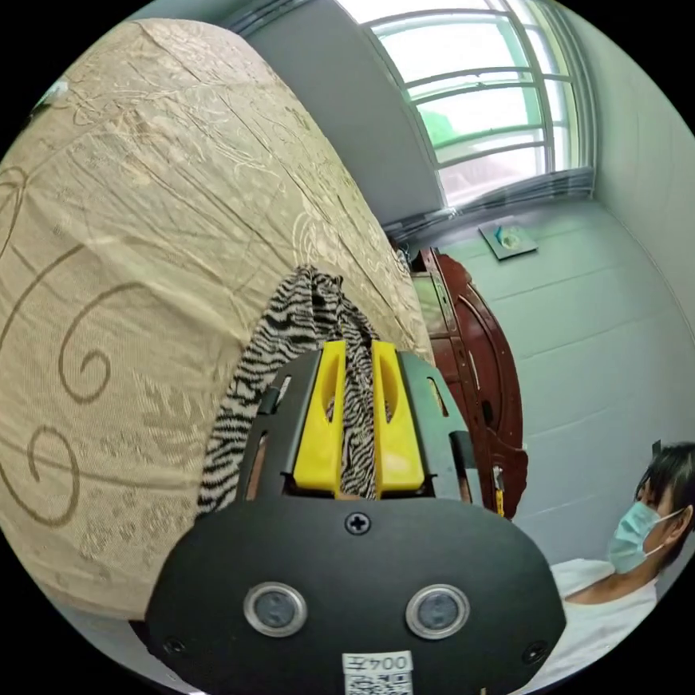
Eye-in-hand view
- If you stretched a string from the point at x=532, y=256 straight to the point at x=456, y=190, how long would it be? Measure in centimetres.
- Straight line: 125.6 centimetres.
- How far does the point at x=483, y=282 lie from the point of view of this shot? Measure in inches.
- 81.9 inches or so.
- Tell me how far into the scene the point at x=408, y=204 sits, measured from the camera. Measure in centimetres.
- I'd estimate 235.8 centimetres.
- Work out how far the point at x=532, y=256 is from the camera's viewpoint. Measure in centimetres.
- I'd say 186.3 centimetres.
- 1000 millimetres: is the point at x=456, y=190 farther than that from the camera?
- yes
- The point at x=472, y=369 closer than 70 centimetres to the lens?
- no
